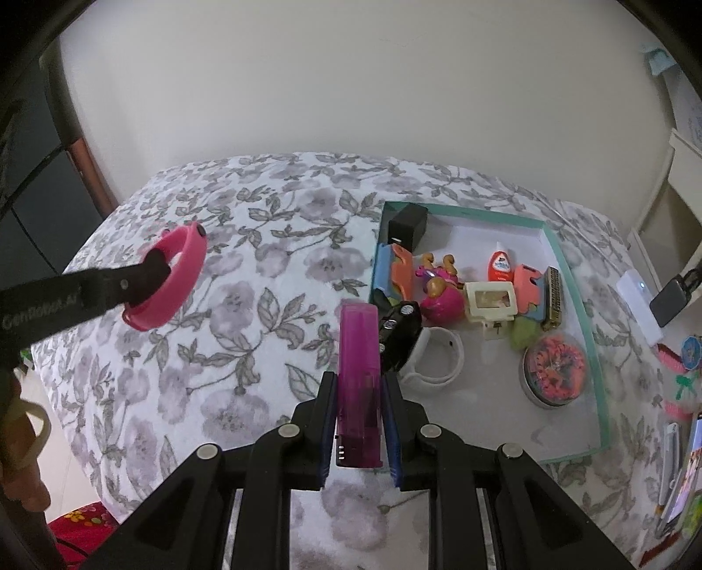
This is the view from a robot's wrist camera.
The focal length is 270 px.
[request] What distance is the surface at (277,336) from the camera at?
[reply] 25.4cm
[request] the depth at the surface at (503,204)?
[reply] 35.7cm
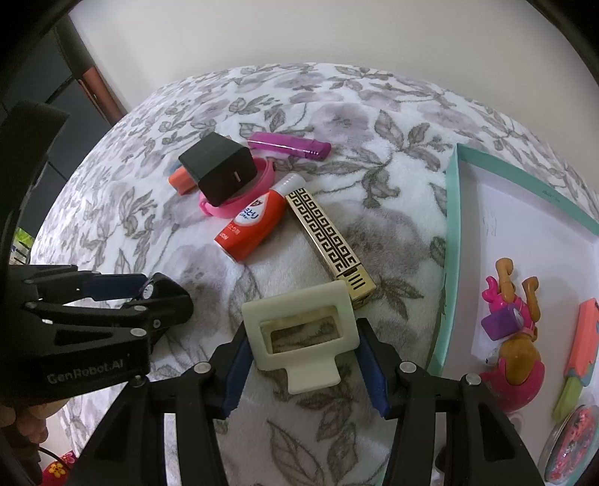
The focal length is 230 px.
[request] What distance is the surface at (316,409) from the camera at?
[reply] 10.7cm
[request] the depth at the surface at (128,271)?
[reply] 16.8cm
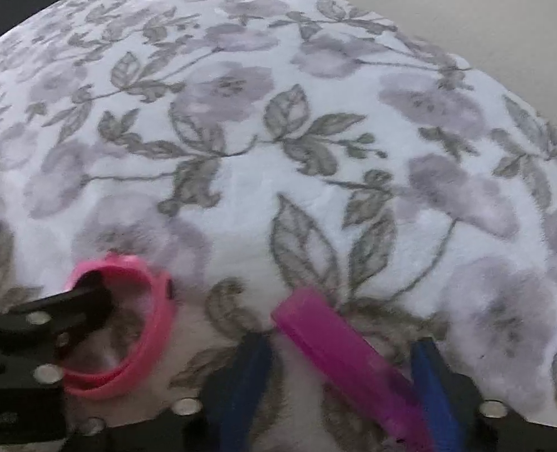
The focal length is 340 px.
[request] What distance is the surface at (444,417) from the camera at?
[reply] 6.8cm
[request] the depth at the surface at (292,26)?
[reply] 25.8cm
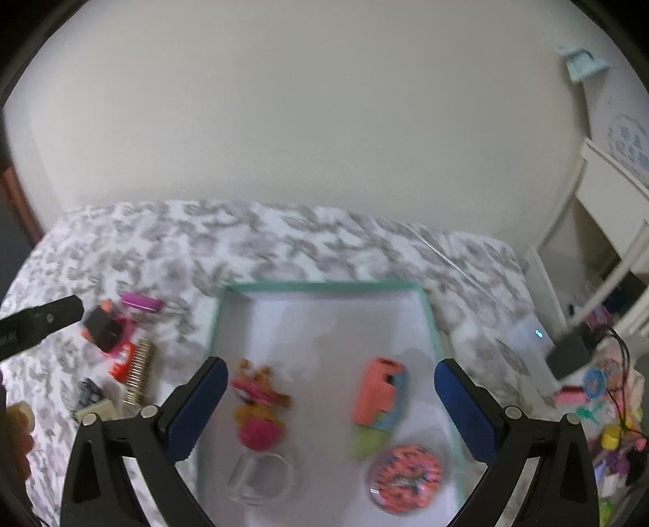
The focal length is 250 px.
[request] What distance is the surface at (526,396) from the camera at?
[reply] 21.6cm
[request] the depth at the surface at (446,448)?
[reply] 18.6cm
